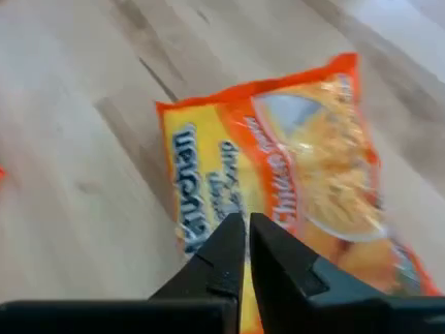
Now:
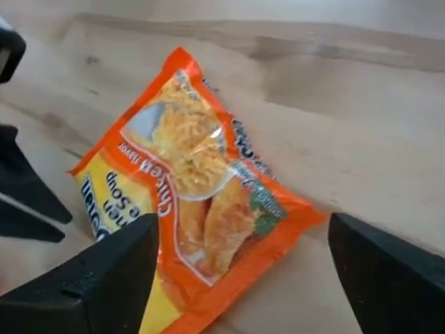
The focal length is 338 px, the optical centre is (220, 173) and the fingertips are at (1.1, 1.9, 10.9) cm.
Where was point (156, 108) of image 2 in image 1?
[307, 104]
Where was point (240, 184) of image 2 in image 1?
[389, 248]
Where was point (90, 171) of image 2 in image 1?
[194, 121]
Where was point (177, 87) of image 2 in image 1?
[339, 96]
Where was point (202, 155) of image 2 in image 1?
[355, 193]
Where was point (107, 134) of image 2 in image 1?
[229, 92]
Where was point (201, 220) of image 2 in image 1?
[335, 258]
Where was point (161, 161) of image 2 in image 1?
[294, 165]
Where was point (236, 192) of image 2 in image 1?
[384, 255]
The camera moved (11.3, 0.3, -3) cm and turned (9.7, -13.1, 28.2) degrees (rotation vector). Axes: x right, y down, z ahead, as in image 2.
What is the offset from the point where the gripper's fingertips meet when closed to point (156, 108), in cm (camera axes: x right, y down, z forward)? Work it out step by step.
In image 1: (307, 104)
Lens distortion: small
Without the rotation = (307, 104) rotated by (-9.7, 13.1, -28.2) degrees = (356, 104)
Shift in x = 356 - 156 = 200 px
Pixels from centre = 356 - 220 = 136 px
Depth = (focal length * move right - pixels from centre * move ahead) / shift = (338 * 11.3 - 136 * (-3)) / 200 = (3819.4 - (-408)) / 200 = 4227.4 / 200 = 21.1 cm
Right of the camera = (x - centre x) * depth / focal length = (156 - 220) * 21.1 / 338 = -4.0 cm
Down from the camera = (y - centre y) * depth / focal length = (108 - 173) * 21.1 / 338 = -4.1 cm
From the fingertips = (right, down, depth) - fingertips = (-4.0, -4.1, 21.1) - (1.1, 1.9, 10.9) = (-5.1, -6.0, 10.2) cm
Between the fingers? no
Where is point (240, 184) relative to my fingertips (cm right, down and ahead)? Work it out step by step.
In image 1: (389, 248)
Lens distortion: small
Without the rotation = (389, 248) rotated by (-9.7, 13.1, -28.2) degrees = (542, 196)
Shift in x = 542 - 240 = 302 px
Pixels from centre = 542 - 220 = 322 px
Depth = (focal length * move right - pixels from centre * move ahead) / shift = (338 * 11.3 - 322 * (-3)) / 302 = (3819.4 - (-966)) / 302 = 4785.4 / 302 = 15.8 cm
Right of the camera = (x - centre x) * depth / focal length = (240 - 220) * 15.8 / 338 = 0.9 cm
Down from the camera = (y - centre y) * depth / focal length = (184 - 173) * 15.8 / 338 = 0.5 cm
From the fingertips = (right, down, depth) - fingertips = (0.9, 0.5, 15.8) - (1.1, 1.9, 10.9) = (-0.2, -1.4, 4.9) cm
Between the fingers? no
